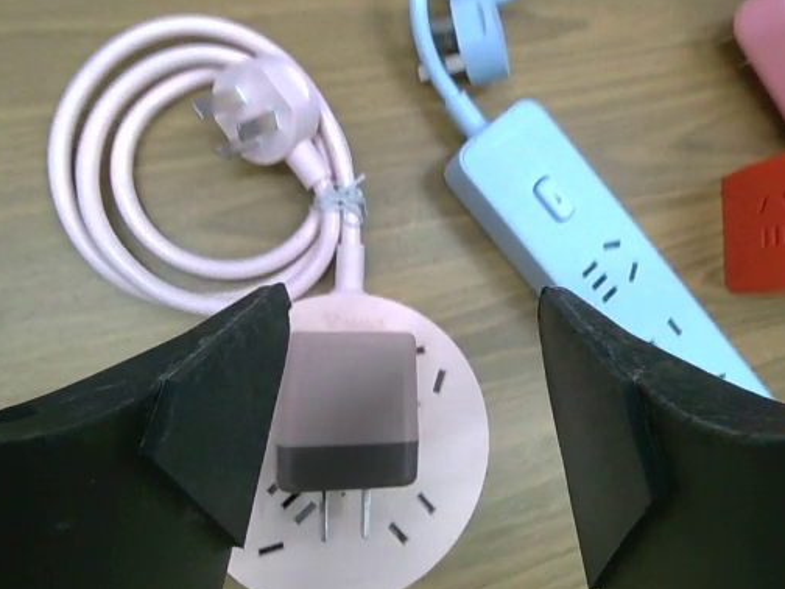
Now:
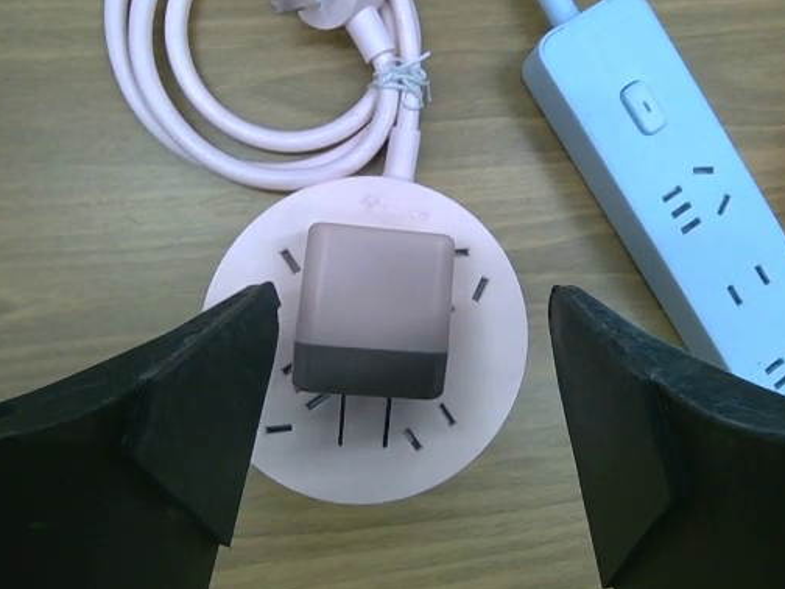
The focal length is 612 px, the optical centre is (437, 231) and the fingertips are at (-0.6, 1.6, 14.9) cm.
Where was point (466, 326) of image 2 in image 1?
[431, 417]
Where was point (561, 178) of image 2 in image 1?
[491, 266]
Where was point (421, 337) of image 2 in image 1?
[393, 428]
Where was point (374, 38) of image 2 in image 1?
[312, 167]
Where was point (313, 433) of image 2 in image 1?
[303, 547]
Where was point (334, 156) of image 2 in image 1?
[286, 277]
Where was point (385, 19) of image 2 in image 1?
[319, 148]
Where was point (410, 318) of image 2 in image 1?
[381, 411]
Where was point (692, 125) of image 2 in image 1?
[596, 207]
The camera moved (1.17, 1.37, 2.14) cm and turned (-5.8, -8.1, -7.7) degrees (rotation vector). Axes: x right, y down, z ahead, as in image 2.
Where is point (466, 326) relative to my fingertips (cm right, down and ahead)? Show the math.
Same point in image 1: (431, 417)
Lens distortion: small
Without the rotation = (431, 417) rotated by (5.8, 8.1, 7.7) degrees = (496, 355)
Shift in x = 496 − 466 = 30 px
Pixels from centre = 496 − 437 = 59 px
Depth = (focal length × move right − pixels from centre × move ahead) / shift = (612 × 1.17 − 59 × 2.14) / 30 = (716.04 − 126.26) / 30 = 589.78 / 30 = 19.7 cm
Right of the camera = (x − centre x) × depth / focal length = (466 − 437) × 19.7 / 612 = 0.9 cm
Down from the camera = (y − centre y) × depth / focal length = (326 − 231) × 19.7 / 612 = 3.1 cm
From the fingertips = (right, down, depth) − fingertips = (0.9, 3.1, 19.7) − (-0.6, 1.6, 14.9) = (1.5, 1.5, 4.8) cm
If I closed now, would that point be between the fingertips? no
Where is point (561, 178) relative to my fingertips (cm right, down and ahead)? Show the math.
Same point in image 1: (491, 266)
Lens distortion: small
Without the rotation = (491, 266) rotated by (5.8, 8.1, 7.7) degrees = (578, 217)
Shift in y = 217 − 178 = 39 px
Pixels from centre = 217 − 231 = -14 px
Depth = (focal length × move down − pixels from centre × move ahead) / shift = (612 × 1.37 − (-14) × 2.14) / 39 = (838.44 − (-29.96)) / 39 = 868.4 / 39 = 22.3 cm
Right of the camera = (x − centre x) × depth / focal length = (561 − 437) × 22.3 / 612 = 4.5 cm
Down from the camera = (y − centre y) × depth / focal length = (178 − 231) × 22.3 / 612 = -1.9 cm
From the fingertips = (right, down, depth) − fingertips = (4.5, -1.9, 22.3) − (-0.6, 1.6, 14.9) = (5.1, -3.5, 7.4) cm
If I closed now, would that point be between the fingertips? no
